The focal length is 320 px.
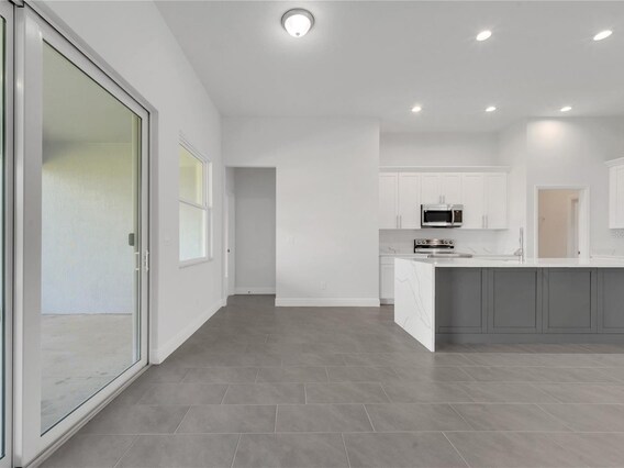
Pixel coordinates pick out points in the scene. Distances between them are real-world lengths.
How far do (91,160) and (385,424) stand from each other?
8.32 feet

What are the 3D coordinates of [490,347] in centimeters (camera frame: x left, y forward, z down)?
(-186, 346, 119)

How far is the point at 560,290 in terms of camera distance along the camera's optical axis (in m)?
3.67

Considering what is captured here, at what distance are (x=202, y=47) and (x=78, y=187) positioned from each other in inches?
91.7

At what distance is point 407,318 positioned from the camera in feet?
13.2

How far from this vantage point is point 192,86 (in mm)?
3911

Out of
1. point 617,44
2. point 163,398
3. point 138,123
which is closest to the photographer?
point 163,398

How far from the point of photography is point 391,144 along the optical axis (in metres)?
6.55

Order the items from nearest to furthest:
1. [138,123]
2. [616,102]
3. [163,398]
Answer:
[163,398] → [138,123] → [616,102]

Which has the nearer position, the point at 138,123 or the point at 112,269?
the point at 112,269

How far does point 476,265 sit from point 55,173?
3.68 meters

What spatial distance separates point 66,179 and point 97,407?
1.48 metres

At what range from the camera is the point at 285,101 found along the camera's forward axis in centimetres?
496

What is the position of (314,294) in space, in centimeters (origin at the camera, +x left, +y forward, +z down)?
(-4, 556, 105)

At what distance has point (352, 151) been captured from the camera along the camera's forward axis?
5.64 meters

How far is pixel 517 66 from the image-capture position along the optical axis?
4089 millimetres

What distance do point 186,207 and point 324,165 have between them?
8.50ft

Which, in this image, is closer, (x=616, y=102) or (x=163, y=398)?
(x=163, y=398)

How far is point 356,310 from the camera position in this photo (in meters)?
5.25

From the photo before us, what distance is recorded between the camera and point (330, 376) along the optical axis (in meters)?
2.67

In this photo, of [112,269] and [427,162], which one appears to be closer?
[112,269]

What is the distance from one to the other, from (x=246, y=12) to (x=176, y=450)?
3460 mm

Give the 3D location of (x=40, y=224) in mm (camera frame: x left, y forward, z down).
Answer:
(1421, 1622, -49)
